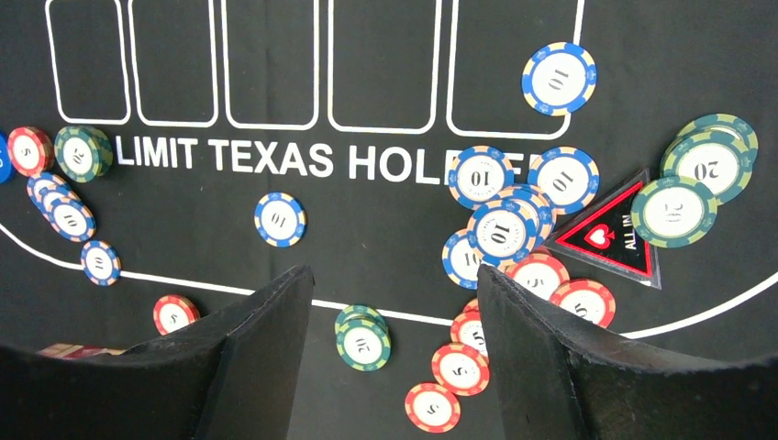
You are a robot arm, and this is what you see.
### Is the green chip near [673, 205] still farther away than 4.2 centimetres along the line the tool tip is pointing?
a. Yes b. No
a

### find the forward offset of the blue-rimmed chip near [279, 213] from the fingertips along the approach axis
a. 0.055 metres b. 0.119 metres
b

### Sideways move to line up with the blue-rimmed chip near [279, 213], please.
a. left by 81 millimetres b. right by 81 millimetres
a

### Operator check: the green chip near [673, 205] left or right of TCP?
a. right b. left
a

